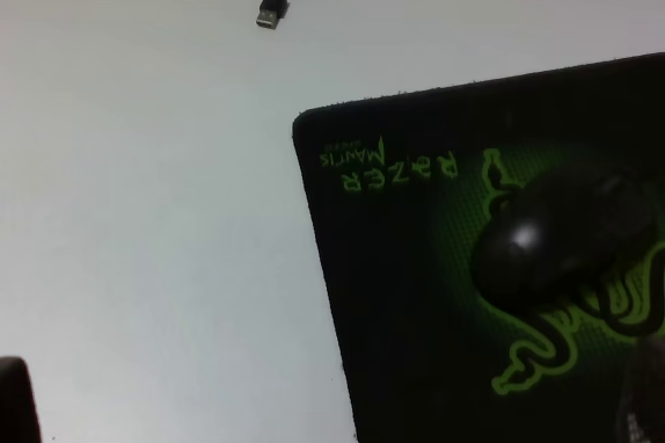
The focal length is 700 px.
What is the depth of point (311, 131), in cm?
44.3
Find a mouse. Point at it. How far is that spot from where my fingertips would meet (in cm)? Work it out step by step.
Where the fingertips would meet: at (320, 397), depth: about 12.4 cm
Mouse: at (581, 219), depth: about 36.3 cm
Ahead = object depth - fingertip depth = 36.3 - 12.4 = 23.9 cm
Right of the fingertips: about 14.0 cm
Down from the fingertips: about -3.3 cm
Distance = sqrt(ahead^2 + right^2 + down^2) = sqrt(23.9^2 + 14.0^2 + (-3.3)^2) = 27.9 cm
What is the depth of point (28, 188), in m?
0.429
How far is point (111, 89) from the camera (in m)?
0.467
